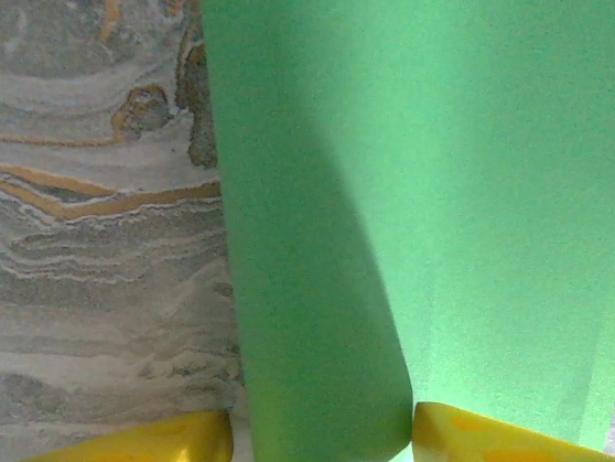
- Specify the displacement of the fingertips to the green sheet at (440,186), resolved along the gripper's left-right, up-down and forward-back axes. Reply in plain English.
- Measured from the fingertips in the gripper frame, the green sheet lies 2.3 centimetres to the right, 5.0 centimetres up and 1.0 centimetres forward.
